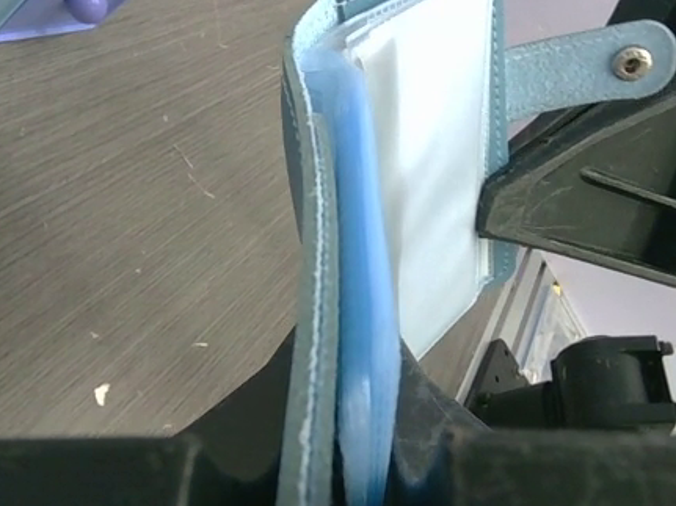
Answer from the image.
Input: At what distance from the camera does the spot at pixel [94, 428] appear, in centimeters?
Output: 30.1 cm
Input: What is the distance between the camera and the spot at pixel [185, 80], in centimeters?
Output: 42.8 cm
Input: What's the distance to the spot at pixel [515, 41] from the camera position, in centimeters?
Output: 67.9 cm
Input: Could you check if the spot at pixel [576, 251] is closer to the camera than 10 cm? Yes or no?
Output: no
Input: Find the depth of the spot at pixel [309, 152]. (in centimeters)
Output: 9.6 cm
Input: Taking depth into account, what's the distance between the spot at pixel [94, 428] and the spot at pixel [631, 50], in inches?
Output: 10.2 in
